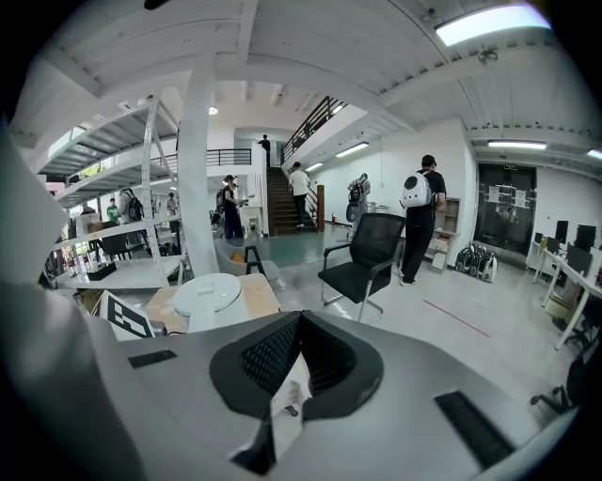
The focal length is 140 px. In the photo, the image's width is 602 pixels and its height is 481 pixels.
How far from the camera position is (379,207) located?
118.99 inches

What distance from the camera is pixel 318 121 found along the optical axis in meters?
3.505

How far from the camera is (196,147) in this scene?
0.986m

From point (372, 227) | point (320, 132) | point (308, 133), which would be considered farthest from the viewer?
point (308, 133)

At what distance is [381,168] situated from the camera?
2992 millimetres

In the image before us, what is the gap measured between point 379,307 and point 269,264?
1.235 meters

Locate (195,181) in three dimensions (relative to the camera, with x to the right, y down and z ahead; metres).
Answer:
(-0.963, -0.548, 1.057)

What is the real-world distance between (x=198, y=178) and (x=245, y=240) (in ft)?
7.215

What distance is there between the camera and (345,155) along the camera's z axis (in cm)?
403.3

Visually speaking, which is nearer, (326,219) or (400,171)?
(400,171)

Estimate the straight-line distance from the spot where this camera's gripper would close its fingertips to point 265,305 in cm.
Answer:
54.1

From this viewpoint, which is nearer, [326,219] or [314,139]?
[314,139]

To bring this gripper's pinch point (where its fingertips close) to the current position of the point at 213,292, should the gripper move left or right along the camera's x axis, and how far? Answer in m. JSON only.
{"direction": "left", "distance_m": 0.150}

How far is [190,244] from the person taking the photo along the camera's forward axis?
113.2 cm

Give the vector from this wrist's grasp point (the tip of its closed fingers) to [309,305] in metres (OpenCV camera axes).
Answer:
(0.093, 0.612, 1.303)

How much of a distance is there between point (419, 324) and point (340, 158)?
4.814 m

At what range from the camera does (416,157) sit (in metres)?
2.156

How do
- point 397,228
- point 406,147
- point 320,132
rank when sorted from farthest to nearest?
point 320,132, point 406,147, point 397,228

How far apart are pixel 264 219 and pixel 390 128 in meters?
3.579

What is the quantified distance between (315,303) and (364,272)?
1.984 feet

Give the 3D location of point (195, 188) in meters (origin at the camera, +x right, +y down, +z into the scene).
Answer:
(-0.965, -0.489, 1.070)

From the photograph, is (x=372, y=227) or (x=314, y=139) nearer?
(x=372, y=227)

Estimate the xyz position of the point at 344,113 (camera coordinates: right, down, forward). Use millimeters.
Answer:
(842, -2529, 2157)

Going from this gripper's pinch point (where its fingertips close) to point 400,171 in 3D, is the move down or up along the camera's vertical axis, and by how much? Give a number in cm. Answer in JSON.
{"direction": "up", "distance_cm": 160.6}

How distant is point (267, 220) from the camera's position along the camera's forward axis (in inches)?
127.28

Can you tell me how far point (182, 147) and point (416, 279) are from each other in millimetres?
3245

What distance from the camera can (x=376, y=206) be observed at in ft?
10.037
